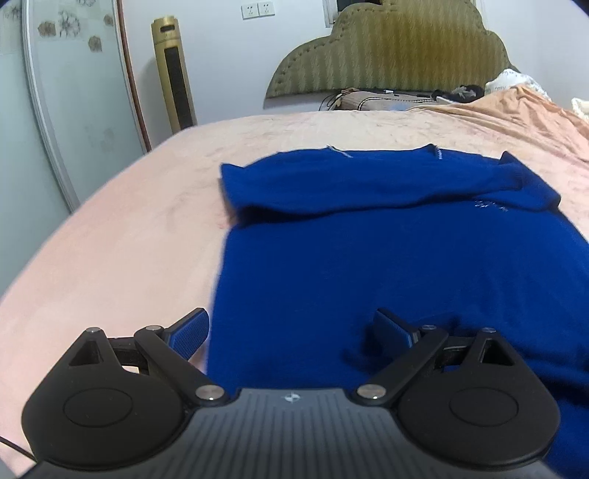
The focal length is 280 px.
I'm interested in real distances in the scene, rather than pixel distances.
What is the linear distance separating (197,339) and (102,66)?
1437mm

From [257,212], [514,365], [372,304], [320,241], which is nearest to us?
[514,365]

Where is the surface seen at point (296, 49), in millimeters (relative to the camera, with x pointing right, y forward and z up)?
(21, 1203, 1041)

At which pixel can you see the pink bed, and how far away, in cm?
[129,240], 28.1 cm

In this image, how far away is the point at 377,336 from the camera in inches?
5.19

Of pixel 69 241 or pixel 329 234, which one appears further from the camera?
pixel 69 241

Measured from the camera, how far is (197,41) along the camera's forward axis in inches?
44.09

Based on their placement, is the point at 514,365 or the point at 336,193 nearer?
the point at 514,365

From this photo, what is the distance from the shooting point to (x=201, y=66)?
1.208m

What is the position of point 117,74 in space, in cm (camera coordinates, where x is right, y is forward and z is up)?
(-91.4, 102.1, 89.2)

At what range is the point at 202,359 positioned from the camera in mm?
158

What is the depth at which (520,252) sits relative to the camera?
19.5cm

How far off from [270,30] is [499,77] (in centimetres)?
114.4

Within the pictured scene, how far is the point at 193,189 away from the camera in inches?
14.52

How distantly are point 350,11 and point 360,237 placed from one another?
154.2cm

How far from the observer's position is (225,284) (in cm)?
21.1

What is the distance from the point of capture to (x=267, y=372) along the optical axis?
14.8cm

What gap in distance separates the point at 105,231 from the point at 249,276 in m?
0.236
